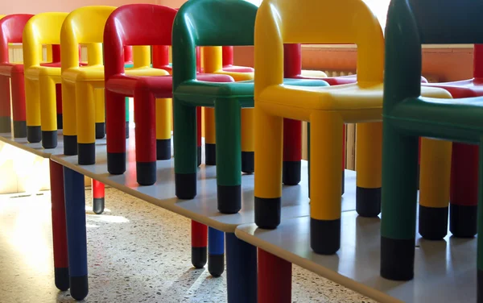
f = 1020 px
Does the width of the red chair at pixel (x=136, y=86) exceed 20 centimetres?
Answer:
yes
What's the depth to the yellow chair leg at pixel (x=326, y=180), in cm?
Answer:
189.2 centimetres
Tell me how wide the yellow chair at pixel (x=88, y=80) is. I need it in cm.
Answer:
29.8 centimetres
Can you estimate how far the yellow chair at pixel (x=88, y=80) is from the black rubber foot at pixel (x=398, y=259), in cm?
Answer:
126.3 centimetres
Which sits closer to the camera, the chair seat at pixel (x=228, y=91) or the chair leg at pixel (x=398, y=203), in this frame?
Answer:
the chair leg
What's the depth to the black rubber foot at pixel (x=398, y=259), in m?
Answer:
1.793 metres
